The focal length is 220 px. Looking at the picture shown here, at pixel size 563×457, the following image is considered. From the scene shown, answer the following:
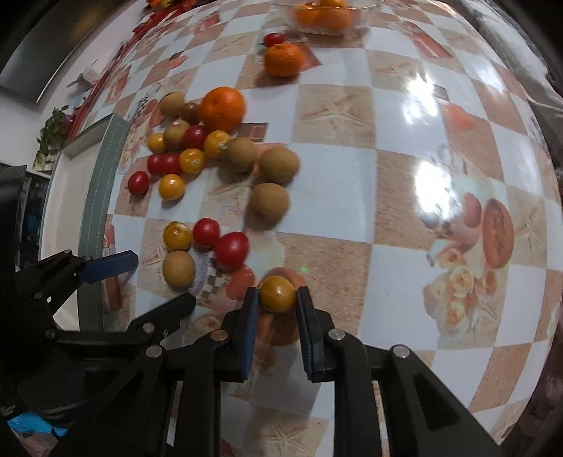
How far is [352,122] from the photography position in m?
0.14

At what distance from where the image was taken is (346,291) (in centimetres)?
12.6

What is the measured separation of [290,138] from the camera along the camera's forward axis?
0.484 feet

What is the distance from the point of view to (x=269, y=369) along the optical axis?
0.430ft

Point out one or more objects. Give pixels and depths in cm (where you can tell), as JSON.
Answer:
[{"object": "glass bowl", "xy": [322, 17]}, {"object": "red tomato", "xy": [273, 38]}, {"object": "small yellow tomato", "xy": [277, 293], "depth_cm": 11.3}]

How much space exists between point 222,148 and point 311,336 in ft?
0.44

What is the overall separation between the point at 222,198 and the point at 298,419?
7.01 inches

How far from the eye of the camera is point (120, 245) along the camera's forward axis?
0.593 feet

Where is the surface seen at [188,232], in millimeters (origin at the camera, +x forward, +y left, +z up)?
(147, 63, 5)

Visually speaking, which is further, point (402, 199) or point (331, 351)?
point (402, 199)

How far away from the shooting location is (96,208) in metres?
0.18

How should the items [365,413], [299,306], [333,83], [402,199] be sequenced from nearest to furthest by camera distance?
1. [365,413]
2. [299,306]
3. [402,199]
4. [333,83]

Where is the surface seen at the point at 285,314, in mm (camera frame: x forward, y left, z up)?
(133, -6, -48)

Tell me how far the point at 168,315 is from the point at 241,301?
1.98 inches

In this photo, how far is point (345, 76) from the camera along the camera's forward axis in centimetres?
14.3

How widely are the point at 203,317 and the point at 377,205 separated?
14.4cm

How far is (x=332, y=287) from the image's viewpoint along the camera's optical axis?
0.422 ft

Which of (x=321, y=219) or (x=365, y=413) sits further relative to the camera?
(x=321, y=219)
